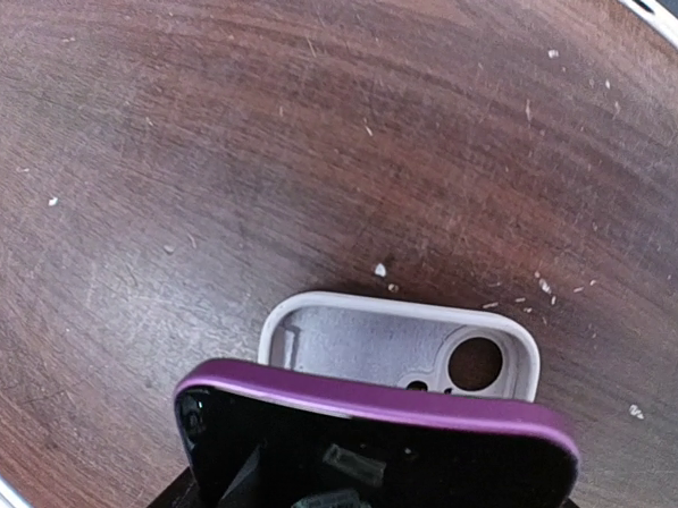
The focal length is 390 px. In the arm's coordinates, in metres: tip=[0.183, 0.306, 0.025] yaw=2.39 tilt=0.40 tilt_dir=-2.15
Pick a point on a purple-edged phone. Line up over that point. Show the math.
Purple-edged phone: at (311, 458)
Spot straight below the gripper: (364, 448)
Gap right in the image ~ -0.006 m
Gap up in the image ~ 0.022 m, ignoring height (the point only appears below the landing spot because of the viewpoint)
Image right, in the arm's axes = (cos(yaw), sin(yaw)) = (cos(2.39), sin(2.39)) = (-0.731, 0.683)
Image up, in the arm's axes = (-sin(yaw), cos(yaw)) = (-0.683, -0.731)
Move = gap right * image right + gap up * image up = -0.006 * (-0.731, 0.683) + 0.022 * (-0.683, -0.731) = (-0.011, -0.020) m
Target = tip + move = (0.183, 0.306) + (-0.011, -0.020) = (0.172, 0.286) m
Length of the move = sqrt((-0.011)**2 + (-0.020)**2) = 0.023 m
Lined up already (within 0.02 m)? 0.023 >= 0.02, so no
